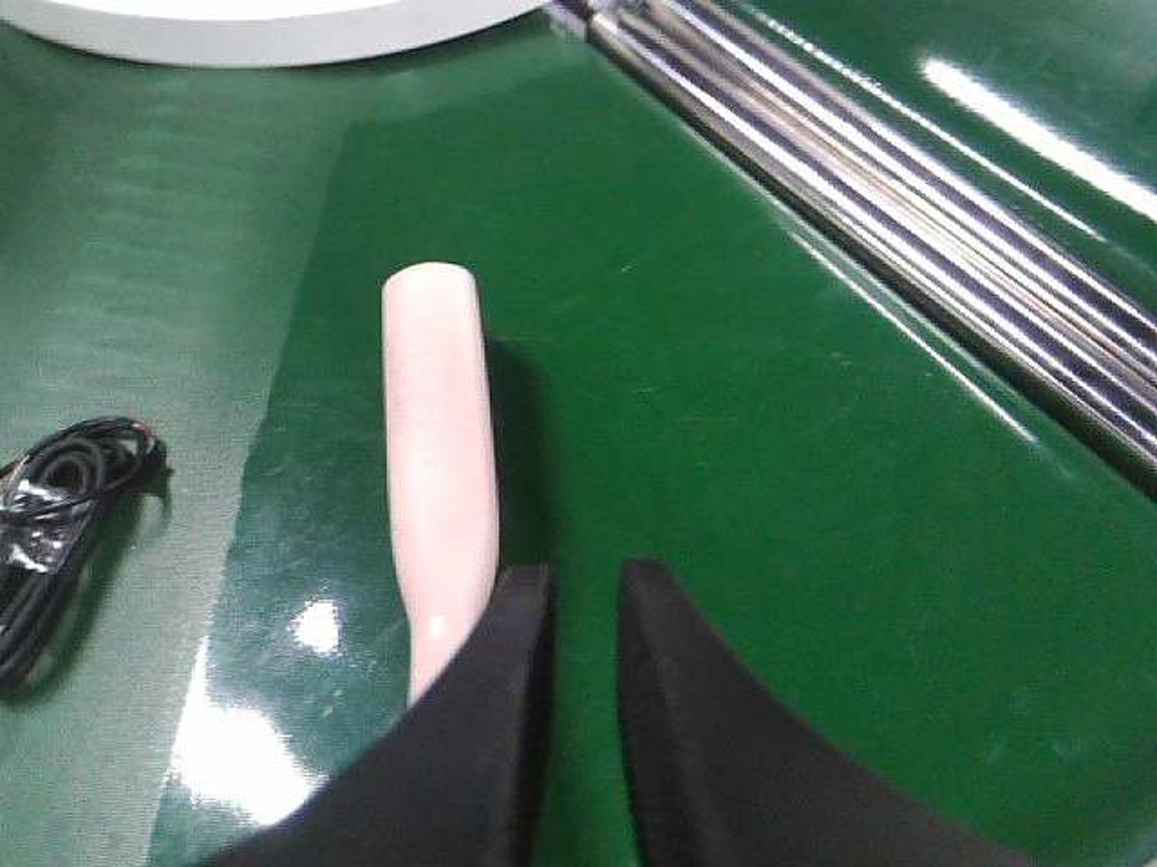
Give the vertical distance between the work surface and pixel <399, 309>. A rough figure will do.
Its height is 55 millimeters.
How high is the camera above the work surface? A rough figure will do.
The camera is at 342 millimeters.
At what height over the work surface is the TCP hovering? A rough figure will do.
I'd estimate 223 millimeters.
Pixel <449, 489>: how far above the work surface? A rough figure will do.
It's 58 millimeters up.
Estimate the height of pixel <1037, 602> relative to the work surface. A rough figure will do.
It's 0 millimeters up.
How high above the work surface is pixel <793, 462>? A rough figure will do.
Its height is 0 millimeters.
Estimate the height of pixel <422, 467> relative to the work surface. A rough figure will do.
It's 57 millimeters up.
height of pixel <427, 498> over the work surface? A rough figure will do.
Its height is 58 millimeters.
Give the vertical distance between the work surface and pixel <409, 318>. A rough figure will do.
It's 56 millimeters up.
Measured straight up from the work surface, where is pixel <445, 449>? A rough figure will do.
Its height is 58 millimeters.
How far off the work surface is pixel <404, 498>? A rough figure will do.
Its height is 56 millimeters.
